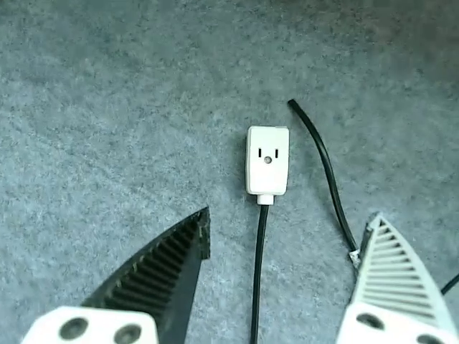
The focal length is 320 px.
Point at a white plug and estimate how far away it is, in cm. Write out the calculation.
Location: (267, 164)
Edge pixels: (265, 204), (268, 127)
Span in pixels = √((268 − 265)² + (204 − 127)²) = 77 px
Physical span ≈ 5.5 cm
Distance = focal length × physical span ÷ span in pixels = 320 × 5.5 ÷ 77 = 22.9 cm
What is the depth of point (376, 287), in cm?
8.5
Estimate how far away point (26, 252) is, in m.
0.239
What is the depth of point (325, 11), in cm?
26.5
